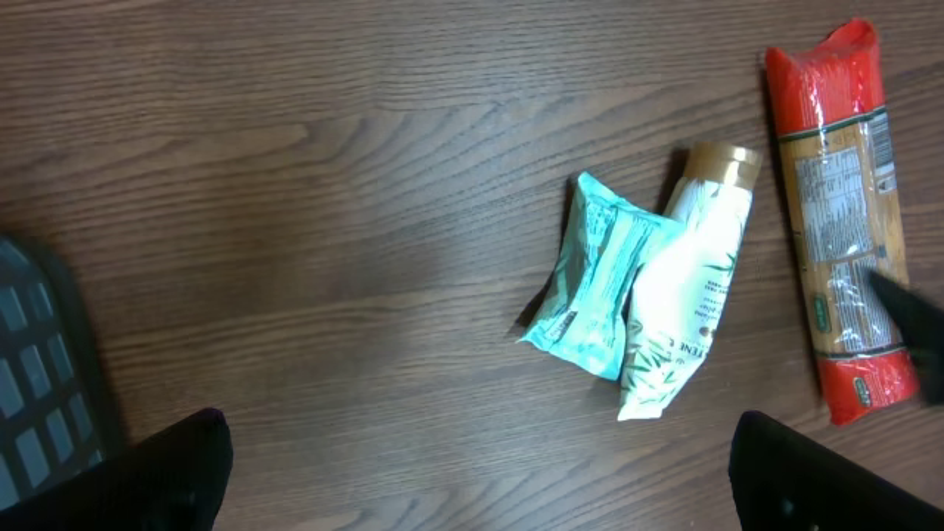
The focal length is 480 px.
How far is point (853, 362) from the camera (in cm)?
37.7
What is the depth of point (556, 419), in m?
0.38
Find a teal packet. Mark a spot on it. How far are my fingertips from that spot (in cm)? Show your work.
Where the fingertips would meet: at (469, 436), depth ≈ 9.5 cm
Teal packet: at (614, 235), depth ≈ 32.3 cm
Ahead = object depth − fingertip depth = 32.3 − 9.5 = 22.8 cm
Right of the fingertips ≈ 9.6 cm
Down from the fingertips ≈ -5.5 cm
Total distance = √(ahead² + right² + down²) = √(22.8² + 9.6² + (-5.5)²) = 25.3 cm
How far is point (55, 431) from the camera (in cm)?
24.7
